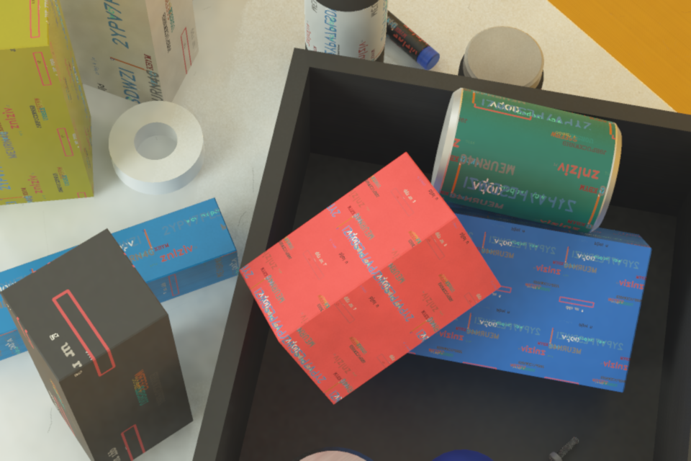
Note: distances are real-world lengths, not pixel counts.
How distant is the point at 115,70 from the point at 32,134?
0.373 ft

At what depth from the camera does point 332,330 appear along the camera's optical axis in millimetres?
849

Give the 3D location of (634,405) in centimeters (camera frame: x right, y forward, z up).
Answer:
(19.9, 99.5, -12.0)

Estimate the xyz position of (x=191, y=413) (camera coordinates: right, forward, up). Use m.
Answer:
(-0.104, 0.973, -0.123)

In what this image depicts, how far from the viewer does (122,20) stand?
1.000m

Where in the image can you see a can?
(527, 160)

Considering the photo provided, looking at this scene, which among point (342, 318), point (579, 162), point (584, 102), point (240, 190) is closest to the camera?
point (342, 318)

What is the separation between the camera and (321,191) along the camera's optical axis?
3.495 ft

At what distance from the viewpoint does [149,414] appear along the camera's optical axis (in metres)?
0.927

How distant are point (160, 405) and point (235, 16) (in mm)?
351

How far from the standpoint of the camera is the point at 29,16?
2.933 ft

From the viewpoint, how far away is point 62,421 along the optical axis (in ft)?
3.235

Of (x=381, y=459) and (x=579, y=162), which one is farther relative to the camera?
(x=381, y=459)

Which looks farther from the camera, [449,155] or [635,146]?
[635,146]

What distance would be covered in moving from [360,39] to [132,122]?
0.181 m

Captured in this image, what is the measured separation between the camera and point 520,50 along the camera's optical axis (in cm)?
100.9

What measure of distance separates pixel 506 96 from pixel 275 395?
25.7cm

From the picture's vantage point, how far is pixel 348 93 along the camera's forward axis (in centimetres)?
99.5
